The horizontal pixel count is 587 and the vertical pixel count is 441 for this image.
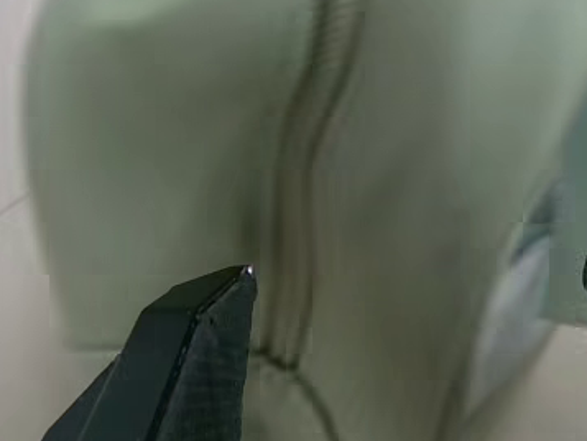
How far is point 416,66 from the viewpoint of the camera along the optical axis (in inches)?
3.30

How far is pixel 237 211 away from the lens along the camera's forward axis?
0.360 feet

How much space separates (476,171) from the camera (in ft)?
0.277

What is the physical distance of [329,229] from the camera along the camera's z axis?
97 millimetres

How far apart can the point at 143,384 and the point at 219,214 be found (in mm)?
48

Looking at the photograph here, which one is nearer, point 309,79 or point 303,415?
point 309,79

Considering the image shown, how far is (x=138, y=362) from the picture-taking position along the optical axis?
7.2 centimetres

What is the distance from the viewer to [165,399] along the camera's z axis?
6.6 centimetres

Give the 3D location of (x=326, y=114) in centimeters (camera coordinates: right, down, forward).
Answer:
(0.5, -1.5, 9.2)

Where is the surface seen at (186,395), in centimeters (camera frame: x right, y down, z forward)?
(-1.1, 1.9, 7.0)

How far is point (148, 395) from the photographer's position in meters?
0.067

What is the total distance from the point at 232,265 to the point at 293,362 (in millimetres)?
25

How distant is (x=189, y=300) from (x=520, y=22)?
0.185 ft

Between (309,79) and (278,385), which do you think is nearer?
(309,79)

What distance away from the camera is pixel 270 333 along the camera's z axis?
0.119 metres

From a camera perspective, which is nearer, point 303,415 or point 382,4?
point 382,4

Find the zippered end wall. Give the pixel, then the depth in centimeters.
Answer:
(382, 101), 8.7 centimeters

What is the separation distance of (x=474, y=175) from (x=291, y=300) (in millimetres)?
41
